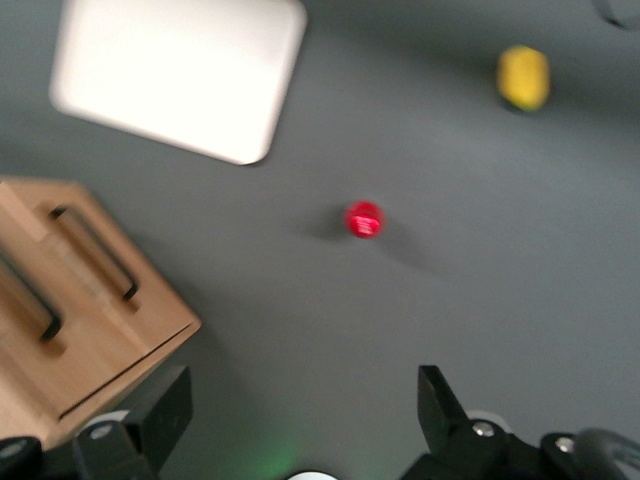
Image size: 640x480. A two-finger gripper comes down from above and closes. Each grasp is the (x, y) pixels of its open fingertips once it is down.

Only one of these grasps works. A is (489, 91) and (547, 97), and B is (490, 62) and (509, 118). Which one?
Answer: A

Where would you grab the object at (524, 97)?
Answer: [[510, 53], [529, 110]]

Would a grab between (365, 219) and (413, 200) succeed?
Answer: No

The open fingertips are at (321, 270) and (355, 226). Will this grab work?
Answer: No

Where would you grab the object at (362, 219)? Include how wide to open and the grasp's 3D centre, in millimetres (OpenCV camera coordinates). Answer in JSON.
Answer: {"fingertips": [[361, 242], [366, 204]], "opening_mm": 50, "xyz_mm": [50, -21, 491]}

